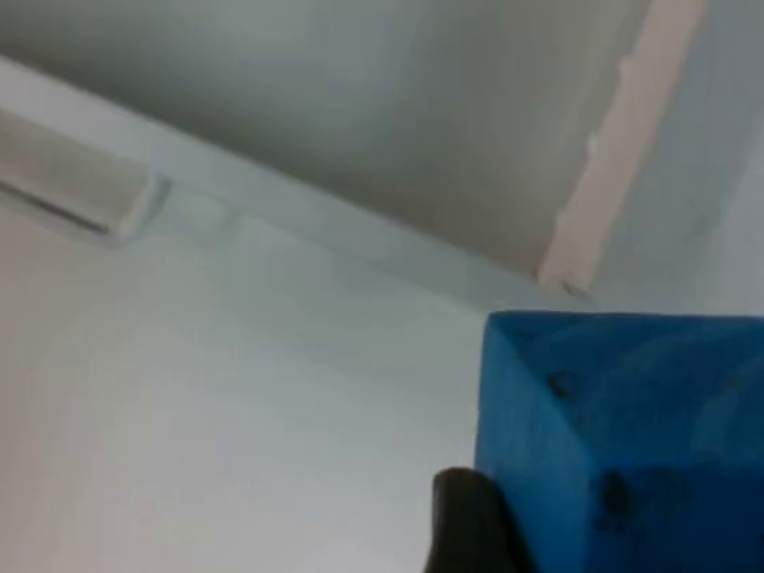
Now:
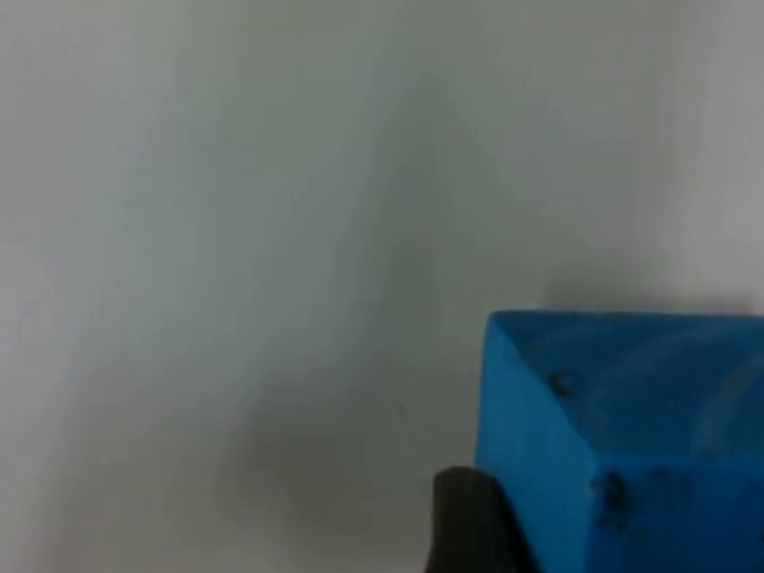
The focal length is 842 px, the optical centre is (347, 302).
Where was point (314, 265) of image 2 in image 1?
out of view
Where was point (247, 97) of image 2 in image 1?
out of view
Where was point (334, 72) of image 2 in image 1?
out of view
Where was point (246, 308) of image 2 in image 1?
out of view
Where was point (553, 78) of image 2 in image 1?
out of view
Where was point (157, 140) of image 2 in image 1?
out of view
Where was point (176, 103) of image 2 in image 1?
out of view
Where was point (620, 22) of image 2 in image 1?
out of view
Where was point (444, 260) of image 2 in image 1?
out of view
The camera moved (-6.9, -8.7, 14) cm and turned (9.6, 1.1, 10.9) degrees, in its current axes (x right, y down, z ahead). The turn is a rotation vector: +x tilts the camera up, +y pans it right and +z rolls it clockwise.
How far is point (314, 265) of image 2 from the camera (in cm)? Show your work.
In image 1: out of view, so can't triangulate
Depth ≈ 16.0 cm
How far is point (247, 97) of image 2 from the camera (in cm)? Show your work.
In image 1: out of view, so can't triangulate
Depth ≈ 16.5 cm
